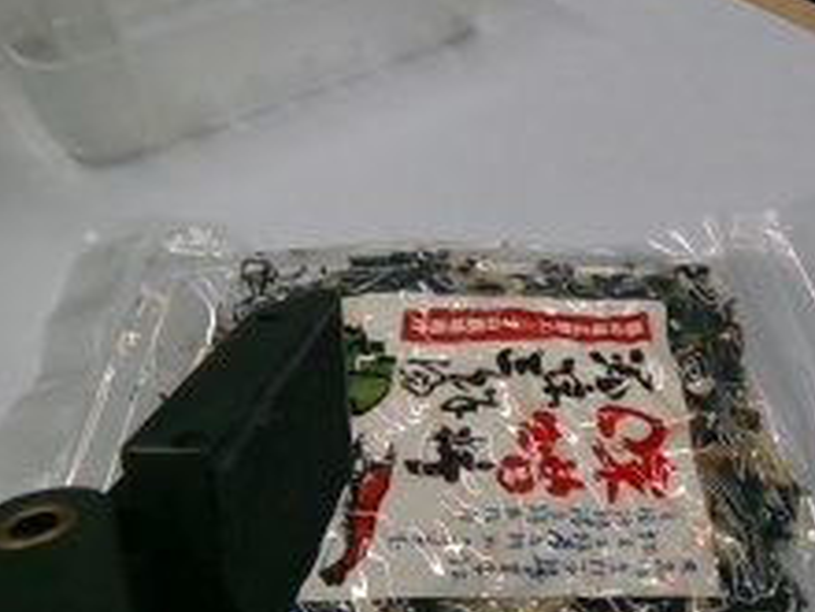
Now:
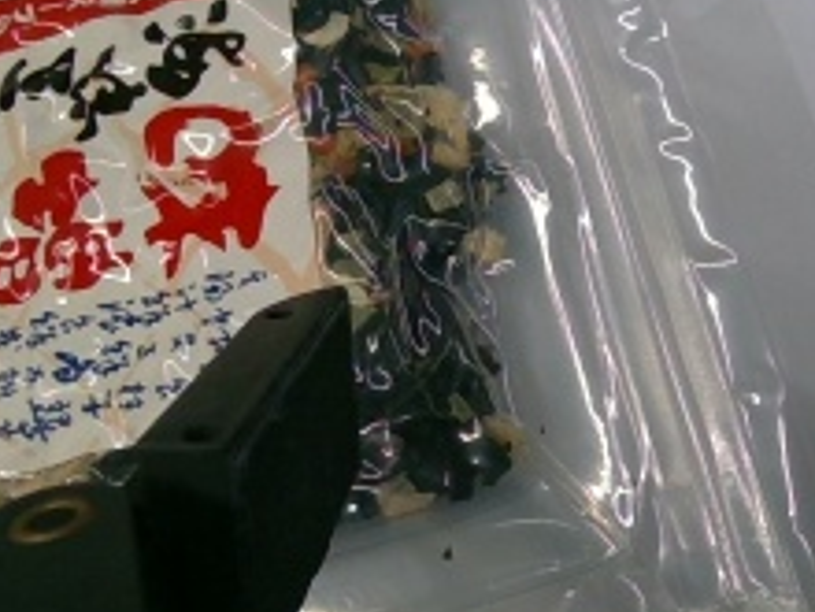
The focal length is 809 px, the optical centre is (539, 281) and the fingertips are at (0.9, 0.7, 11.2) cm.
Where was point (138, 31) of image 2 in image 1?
[586, 353]
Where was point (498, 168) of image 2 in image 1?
[805, 489]
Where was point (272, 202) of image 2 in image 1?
[672, 475]
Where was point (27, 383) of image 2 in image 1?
[531, 543]
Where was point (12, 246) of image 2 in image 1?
[514, 459]
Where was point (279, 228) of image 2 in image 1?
[678, 491]
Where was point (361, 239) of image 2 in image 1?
[728, 510]
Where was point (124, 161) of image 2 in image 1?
[580, 427]
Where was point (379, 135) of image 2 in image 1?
[733, 453]
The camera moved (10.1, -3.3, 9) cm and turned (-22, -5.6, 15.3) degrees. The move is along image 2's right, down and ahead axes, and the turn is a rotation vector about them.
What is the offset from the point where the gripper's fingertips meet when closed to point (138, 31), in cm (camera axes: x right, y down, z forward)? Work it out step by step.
Match in image 1: (586, 353)
Lens distortion: small
With the camera's turn undone = (586, 353) rotated by (22, 5.6, -15.3) degrees = (645, 10)
Shift in x = 645 - 138 = 507 px
Pixels from centre = 645 - 539 = 106 px
Depth = (focal length · move right - pixels from centre · move ahead) / shift = (809 · 10.1 - 106 · 9) / 507 = (8170.9 - 954) / 507 = 7216.9 / 507 = 14.2 cm
Right of the camera = (x - centre x) · depth / focal length = (138 - 539) · 14.2 / 809 = -7.0 cm
Down from the camera = (y - centre y) · depth / focal length = (31 - 281) · 14.2 / 809 = -4.4 cm
From the fingertips = (right, down, depth) - fingertips = (-7.0, -4.4, 14.2) - (0.9, 0.7, 11.2) = (-7.9, -5.1, 3.0) cm
Would the fingertips close on that exact spot? no
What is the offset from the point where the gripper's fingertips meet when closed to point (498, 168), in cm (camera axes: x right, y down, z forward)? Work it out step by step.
Match in image 1: (805, 489)
Lens distortion: small
With the camera's turn undone = (805, 489) rotated by (22, 5.6, -15.3) degrees = (899, 88)
Shift in x = 899 - 498 = 401 px
Pixels from centre = 899 - 539 = 360 px
Depth = (focal length · move right - pixels from centre · move ahead) / shift = (809 · 10.1 - 360 · 9) / 401 = (8170.9 - 3240) / 401 = 4930.9 / 401 = 12.3 cm
Right of the camera = (x - centre x) · depth / focal length = (498 - 539) · 12.3 / 809 = -0.6 cm
Down from the camera = (y - centre y) · depth / focal length = (168 - 281) · 12.3 / 809 = -1.7 cm
From the fingertips = (right, down, depth) - fingertips = (-0.6, -1.7, 12.3) - (0.9, 0.7, 11.2) = (-1.5, -2.4, 1.1) cm
Would the fingertips close on that exact spot? no
